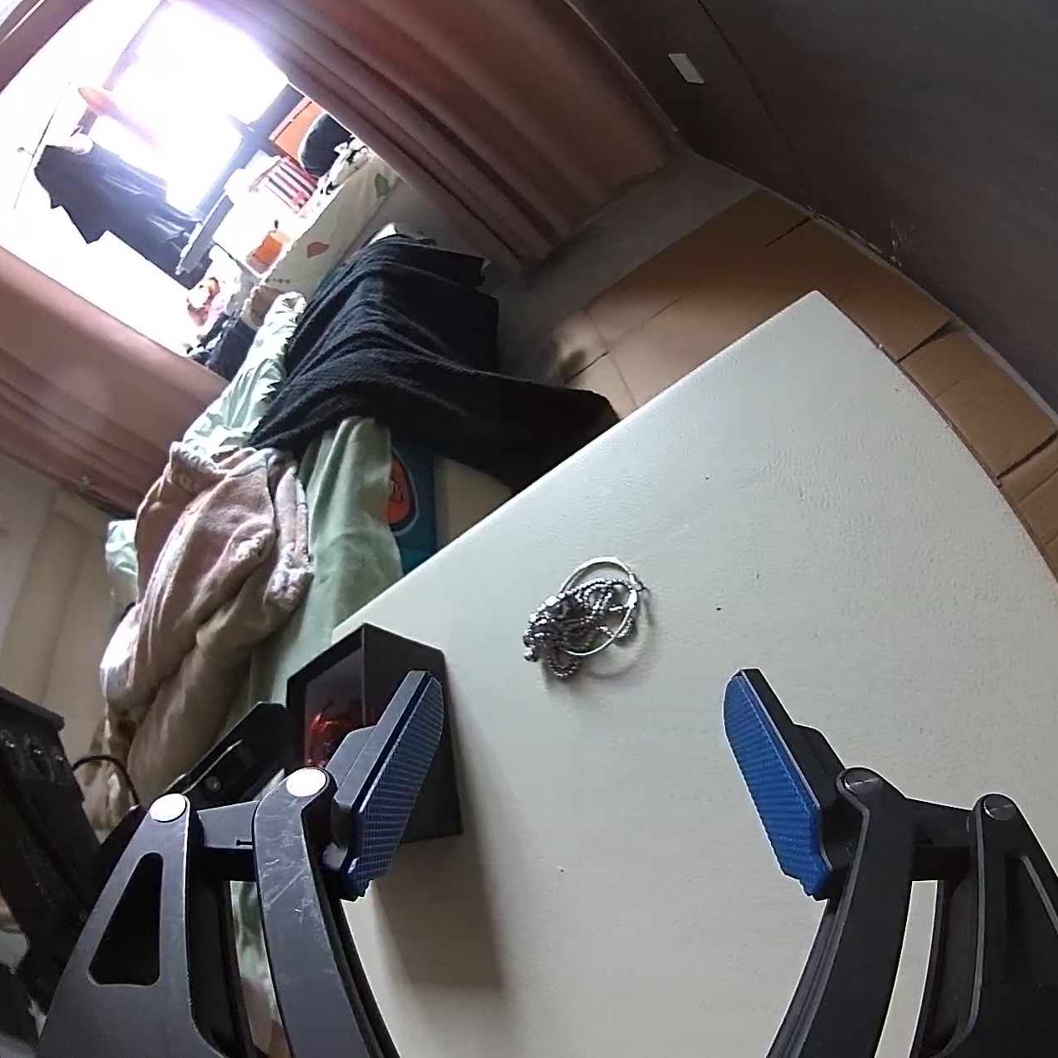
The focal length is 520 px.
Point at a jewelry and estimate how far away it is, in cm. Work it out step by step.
Pixel: (593, 615)
Edge pixels: (545, 662), (632, 573)
Span in pixels = sqrt((632 - 545)^2 + (662 - 573)^2) = 124 px
Actual span: about 6.0 cm
Distance from the camera = focal length * actual span / span in pixels = 520 * 6.0 / 124 = 25.2 cm
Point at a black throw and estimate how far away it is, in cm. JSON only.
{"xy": [394, 340], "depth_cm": 75.0}
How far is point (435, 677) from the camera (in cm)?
28.5
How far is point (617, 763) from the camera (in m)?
0.204
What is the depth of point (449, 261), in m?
1.004
